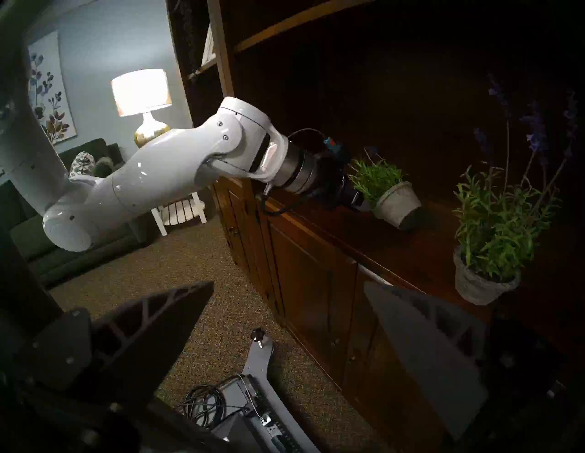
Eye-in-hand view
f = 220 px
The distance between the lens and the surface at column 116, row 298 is 1382 mm.
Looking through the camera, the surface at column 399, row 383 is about 423 mm away.
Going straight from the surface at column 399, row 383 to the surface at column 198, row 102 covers 1294 mm.
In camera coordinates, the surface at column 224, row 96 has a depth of 598 mm.
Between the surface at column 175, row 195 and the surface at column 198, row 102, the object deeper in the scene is the surface at column 198, row 102.
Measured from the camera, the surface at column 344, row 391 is 713 mm away.
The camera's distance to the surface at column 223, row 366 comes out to 967 mm.
